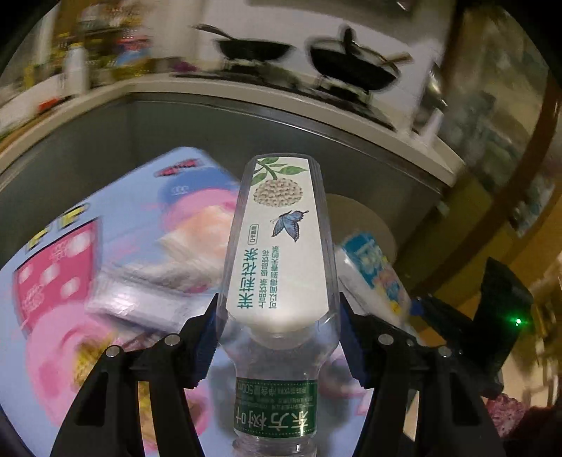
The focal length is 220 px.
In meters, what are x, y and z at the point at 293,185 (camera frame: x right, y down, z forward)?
(0.010, -0.034, 0.127)

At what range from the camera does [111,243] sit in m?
0.232

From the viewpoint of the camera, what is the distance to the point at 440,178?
0.460m

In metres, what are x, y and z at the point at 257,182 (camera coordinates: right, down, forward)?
(-0.013, -0.038, 0.134)

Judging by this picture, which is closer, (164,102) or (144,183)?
(144,183)

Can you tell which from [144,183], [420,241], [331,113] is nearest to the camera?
[144,183]

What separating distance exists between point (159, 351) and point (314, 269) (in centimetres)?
7.5

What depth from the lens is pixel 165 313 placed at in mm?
156

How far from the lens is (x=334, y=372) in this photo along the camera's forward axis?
209 mm

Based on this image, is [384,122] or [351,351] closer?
[351,351]

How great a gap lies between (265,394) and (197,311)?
0.119 m

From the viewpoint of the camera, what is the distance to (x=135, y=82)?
0.492 meters

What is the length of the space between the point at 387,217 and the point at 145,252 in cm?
64.7

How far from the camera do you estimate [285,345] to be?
80 mm

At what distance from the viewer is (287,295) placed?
0.291 feet

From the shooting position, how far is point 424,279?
0.526 meters

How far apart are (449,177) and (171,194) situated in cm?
67.9

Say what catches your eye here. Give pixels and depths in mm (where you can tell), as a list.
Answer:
- empty clear tea bottle (279,253)
- grey counter (351,141): 504 mm
